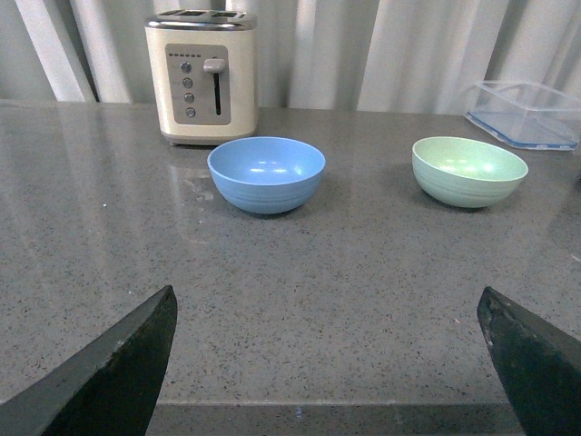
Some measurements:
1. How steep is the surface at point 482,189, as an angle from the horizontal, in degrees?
74
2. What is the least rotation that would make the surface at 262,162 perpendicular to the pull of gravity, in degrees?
64
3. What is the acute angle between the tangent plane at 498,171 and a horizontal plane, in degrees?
58
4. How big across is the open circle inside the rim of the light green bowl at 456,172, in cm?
12.5
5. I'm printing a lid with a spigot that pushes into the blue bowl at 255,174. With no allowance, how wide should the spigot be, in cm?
12.8
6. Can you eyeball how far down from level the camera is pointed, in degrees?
32
